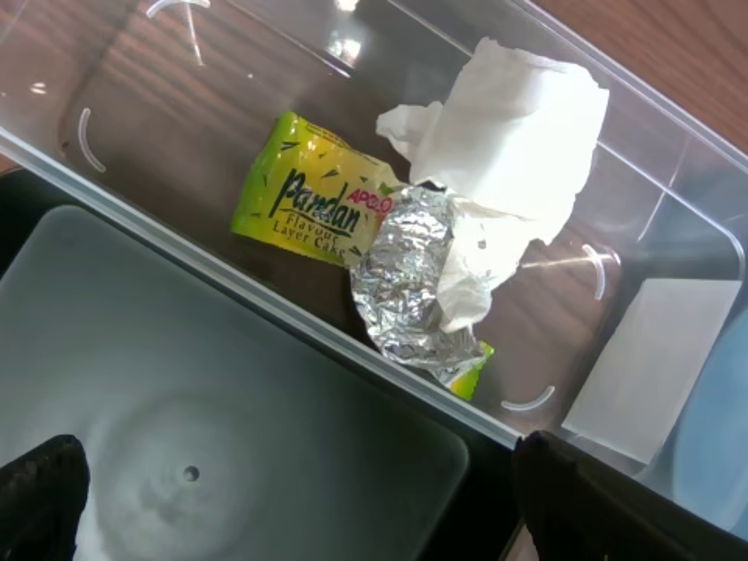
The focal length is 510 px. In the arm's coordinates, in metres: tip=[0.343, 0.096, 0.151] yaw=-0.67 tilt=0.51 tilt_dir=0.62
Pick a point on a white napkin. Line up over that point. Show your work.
White napkin: at (497, 145)
Where the gripper would land: (251, 360)
Error right in the picture ≈ 0.092 m
Error up in the picture ≈ 0.092 m
Picture right, in the arm's axes = (cos(yaw), sin(yaw)) = (cos(-0.67), sin(-0.67)) = (0.784, -0.621)
Picture up, in the arm's axes = (-sin(yaw), cos(yaw)) = (0.621, 0.784)
Move = error right × picture right + error up × picture up = 0.092 × (0.784, -0.621) + 0.092 × (0.621, 0.784) = (0.129, 0.015) m
Target = tip + move = (0.343, 0.096) + (0.129, 0.015) = (0.472, 0.111) m
Length of the move = √(0.129² + 0.015²) = 0.130 m
Lined up already (within 0.02 m)? 0.130 ≥ 0.02, so no
